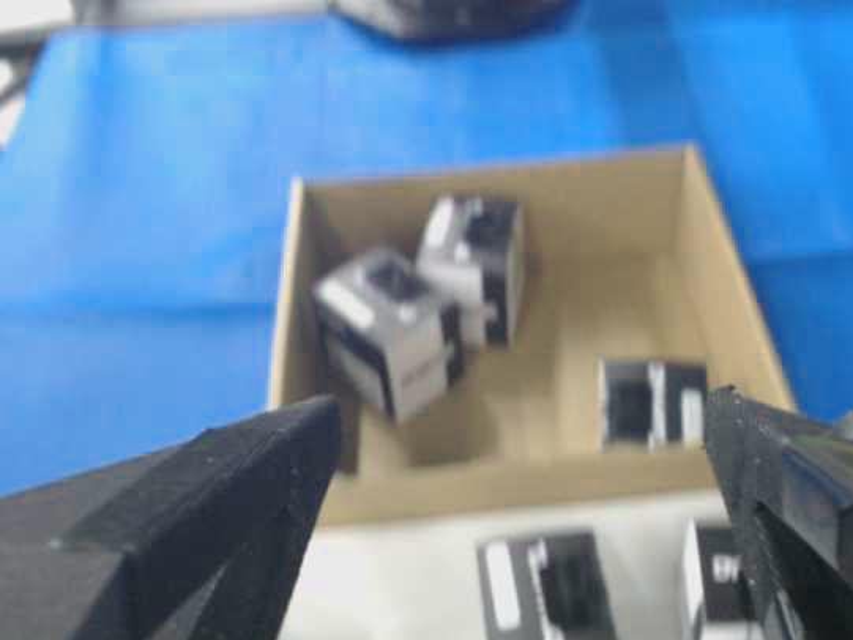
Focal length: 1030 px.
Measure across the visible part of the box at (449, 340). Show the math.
Real size ≈ 21.6 cm
Opposite edges: (273, 357), (758, 312)
Apparent size = √((758 - 273)² + (357 - 312)²) = 487 px
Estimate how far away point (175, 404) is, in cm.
52.6
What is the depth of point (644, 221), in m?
0.580
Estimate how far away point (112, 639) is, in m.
0.090
